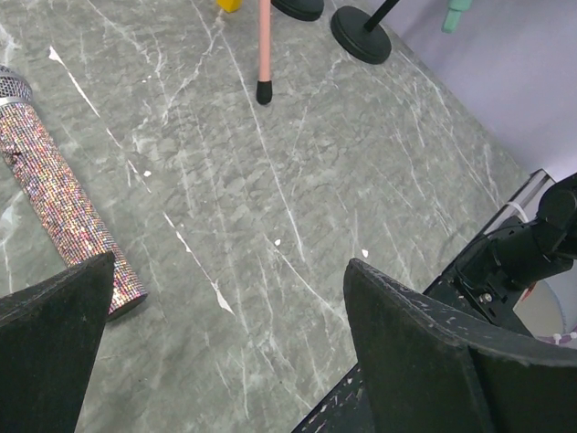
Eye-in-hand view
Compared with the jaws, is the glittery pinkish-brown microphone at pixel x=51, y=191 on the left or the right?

Left.

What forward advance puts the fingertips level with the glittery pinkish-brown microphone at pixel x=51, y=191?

116 millimeters.

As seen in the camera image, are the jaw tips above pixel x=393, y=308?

Yes.

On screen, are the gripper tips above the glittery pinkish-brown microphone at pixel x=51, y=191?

No.

